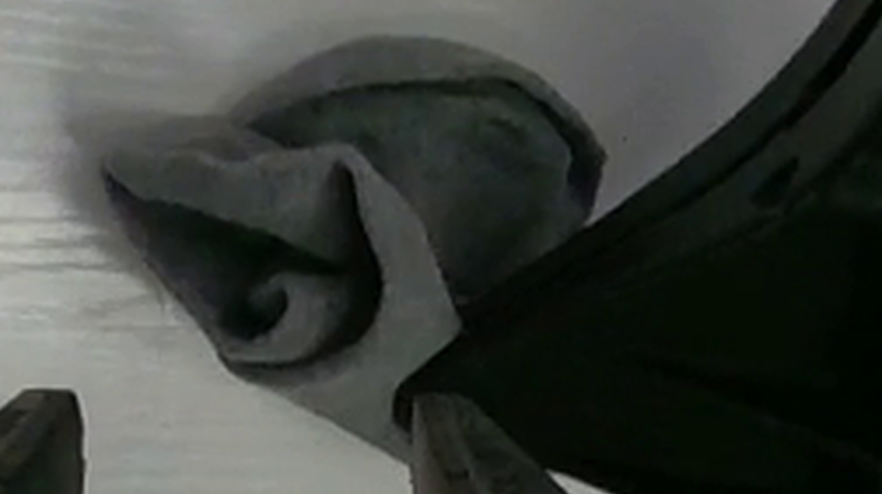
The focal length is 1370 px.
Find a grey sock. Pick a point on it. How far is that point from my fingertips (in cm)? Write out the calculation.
Where the fingertips would meet: pixel (242, 418), depth: about 14.9 cm
Grey sock: pixel (376, 187), depth: about 21.8 cm
Forward = object depth - fingertip depth = 21.8 - 14.9 = 6.9 cm
Right of the fingertips: about 1.8 cm
Down from the fingertips: about -2.9 cm
Straight-line distance = sqrt(forward^2 + right^2 + down^2) = sqrt(6.9^2 + 1.8^2 + (-2.9)^2) = 7.7 cm
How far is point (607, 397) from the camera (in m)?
0.215
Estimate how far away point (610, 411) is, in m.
0.216
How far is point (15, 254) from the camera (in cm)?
21.8
